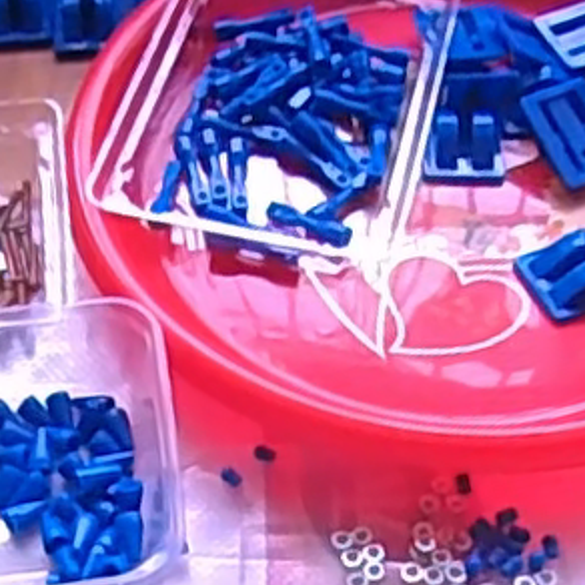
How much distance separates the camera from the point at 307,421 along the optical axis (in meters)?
0.431

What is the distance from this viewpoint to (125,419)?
432 millimetres

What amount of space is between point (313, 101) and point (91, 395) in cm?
17.0

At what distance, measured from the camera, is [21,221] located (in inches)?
19.75

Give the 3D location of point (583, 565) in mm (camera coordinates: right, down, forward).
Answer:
(96, 91, 399)

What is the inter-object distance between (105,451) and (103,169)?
116 millimetres

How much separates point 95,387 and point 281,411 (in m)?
0.071

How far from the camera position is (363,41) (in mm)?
556

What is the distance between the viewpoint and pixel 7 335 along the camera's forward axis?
1.510ft

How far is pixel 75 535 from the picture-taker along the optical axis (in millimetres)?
395

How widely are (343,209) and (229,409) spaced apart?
113 mm

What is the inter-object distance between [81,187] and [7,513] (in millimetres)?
134

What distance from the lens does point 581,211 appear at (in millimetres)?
505

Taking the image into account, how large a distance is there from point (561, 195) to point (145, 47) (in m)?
0.187

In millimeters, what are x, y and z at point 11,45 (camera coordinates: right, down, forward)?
(-137, -120, 577)

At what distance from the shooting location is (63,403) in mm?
434

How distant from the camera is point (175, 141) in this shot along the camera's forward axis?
0.515 m

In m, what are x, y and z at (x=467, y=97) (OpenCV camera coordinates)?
(0.075, -0.084, 0.526)
